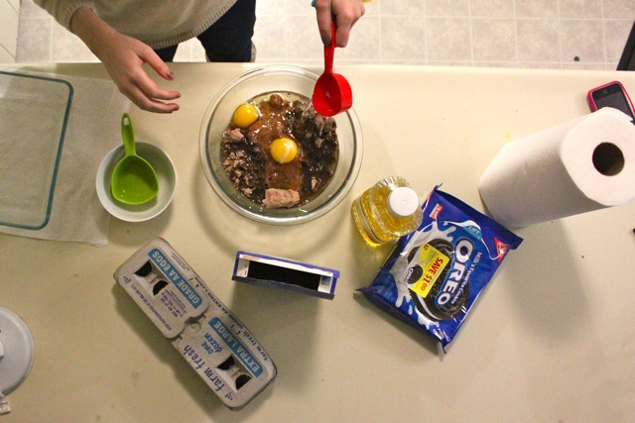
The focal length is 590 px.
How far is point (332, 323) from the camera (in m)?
0.92
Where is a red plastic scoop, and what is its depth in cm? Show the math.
Position in the image: (331, 85)
Edges: (331, 24), (331, 115)
Size in the image = 115 - 24 = 91 px
Real size ≈ 13.5 cm
Depth = focal length · real size / size in the image = 590 · 13.5 / 91 = 87.5 cm
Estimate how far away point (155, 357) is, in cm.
89.6
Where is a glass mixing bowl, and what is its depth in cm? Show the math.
Position in the image: (223, 119)
Edges: (215, 97), (342, 198)
Size in the image = √((342 - 215)² + (198 - 97)²) = 162 px
Real size ≈ 25.3 cm
Depth = focal length · real size / size in the image = 590 · 25.3 / 162 = 92.1 cm
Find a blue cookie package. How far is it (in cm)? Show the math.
Position in the image: (441, 266)
Edges: (399, 316), (484, 215)
Size in the image = √((484 - 399)² + (316 - 215)²) = 132 px
Real size ≈ 20.6 cm
Depth = focal length · real size / size in the image = 590 · 20.6 / 132 = 92.1 cm
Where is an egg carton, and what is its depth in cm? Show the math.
Position in the image: (197, 323)
Edges: (134, 254), (259, 392)
Size in the image = √((259 - 134)² + (392 - 254)²) = 186 px
Real size ≈ 27.8 cm
Depth = focal length · real size / size in the image = 590 · 27.8 / 186 = 88.2 cm
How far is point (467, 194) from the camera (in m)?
0.97
